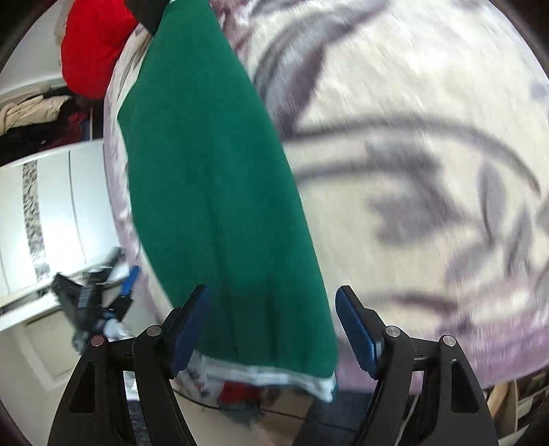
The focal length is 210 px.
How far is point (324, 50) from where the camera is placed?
0.17 m

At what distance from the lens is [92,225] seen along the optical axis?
111.6cm

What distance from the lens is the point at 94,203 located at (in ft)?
3.65
